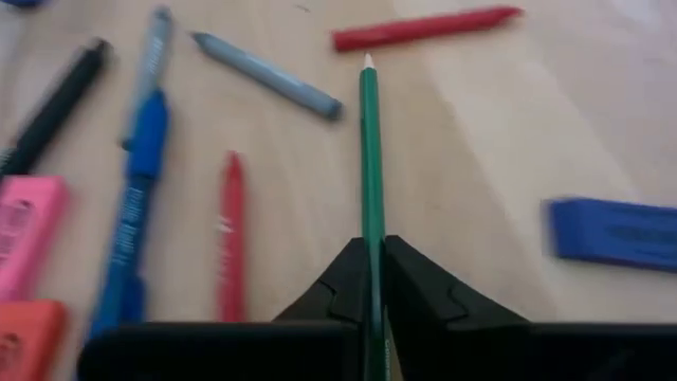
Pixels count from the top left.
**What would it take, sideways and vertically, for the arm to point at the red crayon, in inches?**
left 1.7 and up 0.3

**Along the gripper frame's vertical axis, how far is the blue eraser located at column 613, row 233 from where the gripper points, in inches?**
up 0.4

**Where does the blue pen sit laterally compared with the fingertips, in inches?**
left 2.9

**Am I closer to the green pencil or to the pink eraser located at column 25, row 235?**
green pencil

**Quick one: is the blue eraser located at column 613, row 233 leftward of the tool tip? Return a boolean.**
False

